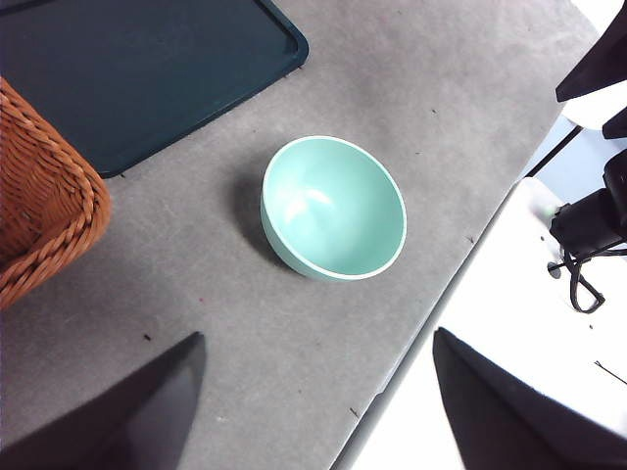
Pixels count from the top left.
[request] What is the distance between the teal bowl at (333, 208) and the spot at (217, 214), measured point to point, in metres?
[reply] ~0.103 metres
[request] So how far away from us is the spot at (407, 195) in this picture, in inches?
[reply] ~17.6 inches
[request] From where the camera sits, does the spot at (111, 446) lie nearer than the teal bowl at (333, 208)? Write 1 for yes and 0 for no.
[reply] 1
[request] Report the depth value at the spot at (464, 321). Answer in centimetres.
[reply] ~41.3 centimetres
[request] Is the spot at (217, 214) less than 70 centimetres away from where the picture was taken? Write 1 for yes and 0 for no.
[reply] 1
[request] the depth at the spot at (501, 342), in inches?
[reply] ~16.6 inches
